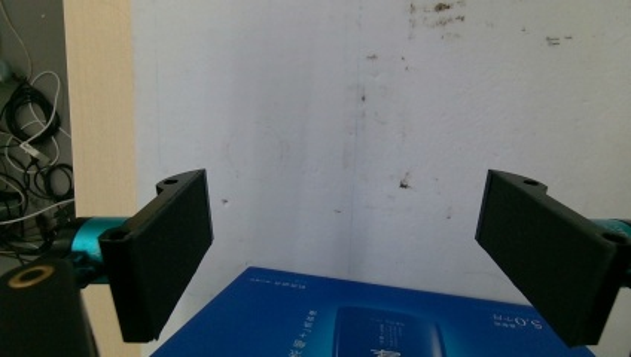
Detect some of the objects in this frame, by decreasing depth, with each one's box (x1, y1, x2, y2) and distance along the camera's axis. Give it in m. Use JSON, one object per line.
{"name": "black cable", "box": [22, 159, 52, 199], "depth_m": 1.120}
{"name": "black cable", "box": [43, 164, 74, 202], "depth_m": 1.078}
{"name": "black cable", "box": [0, 82, 61, 144], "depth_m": 1.057}
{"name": "blue box", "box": [153, 268, 594, 357], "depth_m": 0.213}

